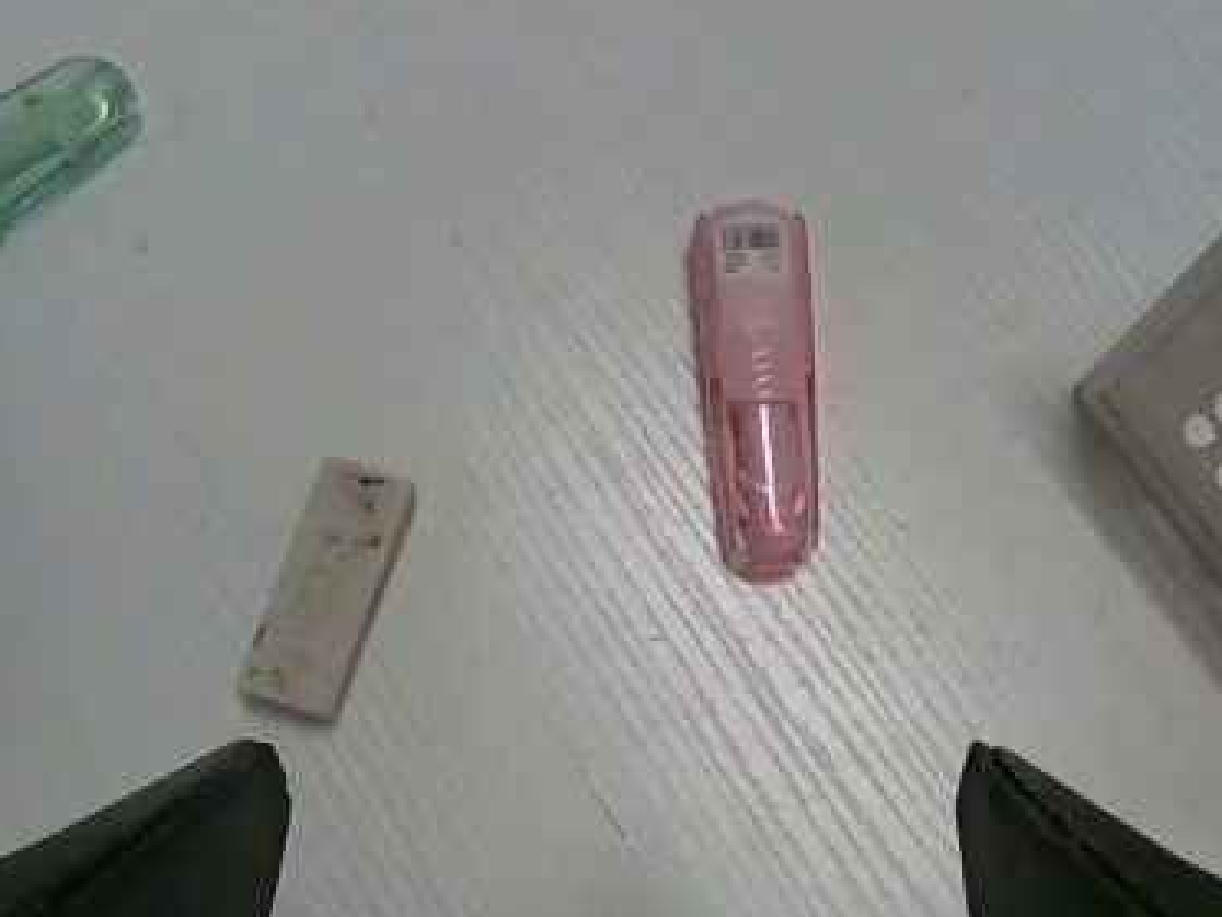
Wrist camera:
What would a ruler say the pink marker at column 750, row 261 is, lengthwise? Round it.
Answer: 9 centimeters, roughly.
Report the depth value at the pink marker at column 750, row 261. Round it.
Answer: It's about 29 centimeters away.
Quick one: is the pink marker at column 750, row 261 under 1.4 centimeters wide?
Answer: No
